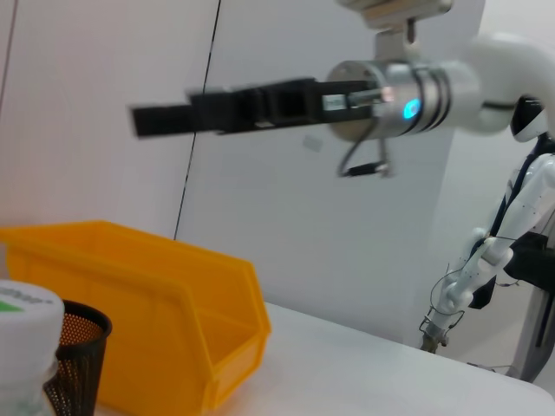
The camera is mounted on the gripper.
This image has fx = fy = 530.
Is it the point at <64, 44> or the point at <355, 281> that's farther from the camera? the point at <355, 281>
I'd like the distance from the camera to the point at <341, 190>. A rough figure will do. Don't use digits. thirty-two inches
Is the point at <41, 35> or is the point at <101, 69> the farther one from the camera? the point at <101, 69>
